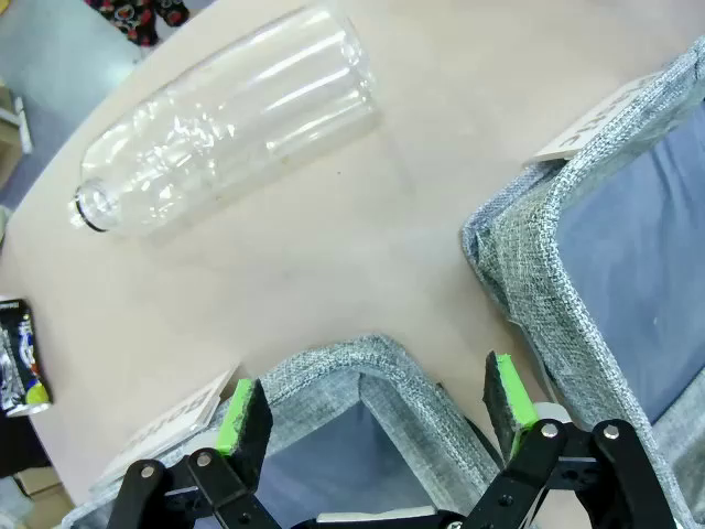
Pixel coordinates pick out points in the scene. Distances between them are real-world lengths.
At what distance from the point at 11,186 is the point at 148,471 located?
226.0 centimetres

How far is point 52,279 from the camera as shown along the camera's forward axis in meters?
0.306

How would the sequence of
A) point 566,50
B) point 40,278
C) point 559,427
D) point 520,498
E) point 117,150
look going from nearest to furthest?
1. point 520,498
2. point 559,427
3. point 117,150
4. point 566,50
5. point 40,278

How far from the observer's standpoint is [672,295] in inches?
8.33

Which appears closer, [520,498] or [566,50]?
[520,498]

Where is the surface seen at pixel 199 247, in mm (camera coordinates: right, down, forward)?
(-112, -17, 278)

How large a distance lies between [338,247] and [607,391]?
182mm

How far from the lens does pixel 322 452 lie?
245 millimetres

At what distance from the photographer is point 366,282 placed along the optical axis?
256 millimetres

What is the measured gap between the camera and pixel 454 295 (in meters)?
0.246

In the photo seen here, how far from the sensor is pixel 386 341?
19.1 centimetres

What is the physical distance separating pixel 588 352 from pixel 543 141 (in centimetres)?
17.1

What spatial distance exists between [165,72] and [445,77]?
241mm

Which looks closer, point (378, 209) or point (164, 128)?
point (164, 128)

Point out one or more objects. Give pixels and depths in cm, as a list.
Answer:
- black can (19, 358): 27.4 cm

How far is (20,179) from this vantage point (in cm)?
147.0

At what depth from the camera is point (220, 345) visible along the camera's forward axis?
0.882 ft

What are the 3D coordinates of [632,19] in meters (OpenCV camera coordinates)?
(0.246, -0.220, 0.235)
